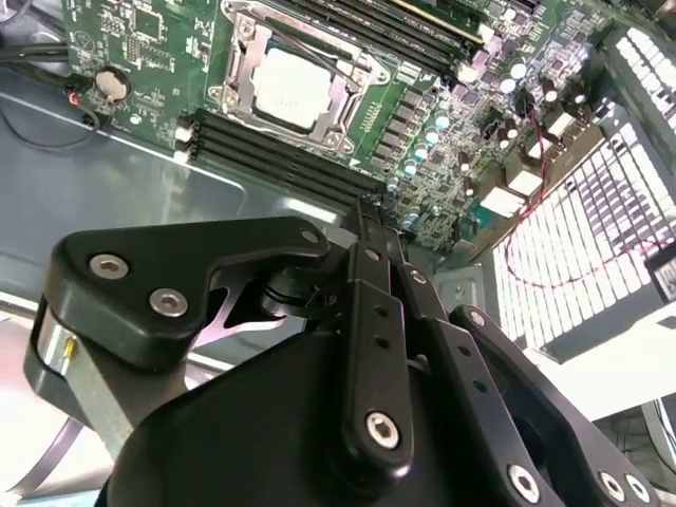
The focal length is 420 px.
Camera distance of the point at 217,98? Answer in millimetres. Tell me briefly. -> Maybe 274 millimeters.
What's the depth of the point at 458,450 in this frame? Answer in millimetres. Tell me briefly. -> Roughly 72 millimeters from the viewpoint.
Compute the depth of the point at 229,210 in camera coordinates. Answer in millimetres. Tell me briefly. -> Estimated at 304 millimeters.
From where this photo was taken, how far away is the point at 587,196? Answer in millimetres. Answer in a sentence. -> The depth is 216 millimeters.
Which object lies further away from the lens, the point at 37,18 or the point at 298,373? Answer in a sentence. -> My answer is the point at 37,18.
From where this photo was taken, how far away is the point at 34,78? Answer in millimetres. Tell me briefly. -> 305 millimeters or so.
